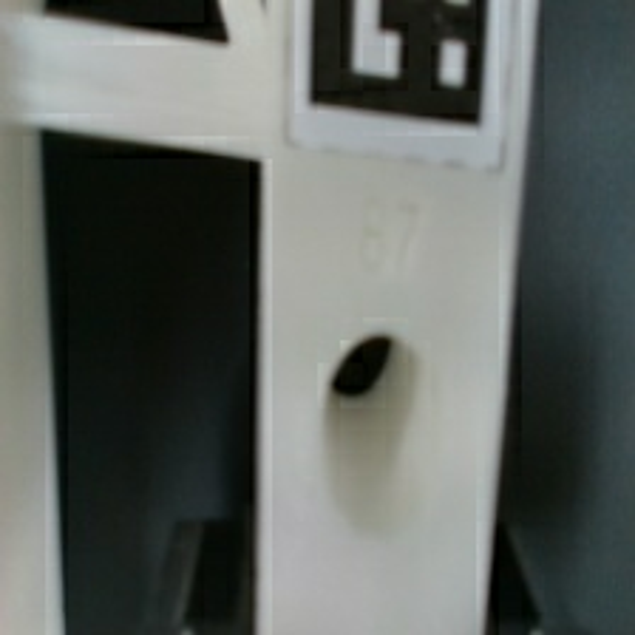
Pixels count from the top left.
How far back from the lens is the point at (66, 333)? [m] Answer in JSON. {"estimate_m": 0.082}
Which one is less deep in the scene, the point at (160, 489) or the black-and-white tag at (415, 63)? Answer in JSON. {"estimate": "black-and-white tag at (415, 63)"}
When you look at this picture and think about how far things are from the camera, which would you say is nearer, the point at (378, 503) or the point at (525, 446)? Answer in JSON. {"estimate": "point at (378, 503)"}
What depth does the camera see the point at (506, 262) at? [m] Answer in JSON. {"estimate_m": 0.056}
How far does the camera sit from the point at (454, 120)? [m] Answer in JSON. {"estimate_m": 0.053}
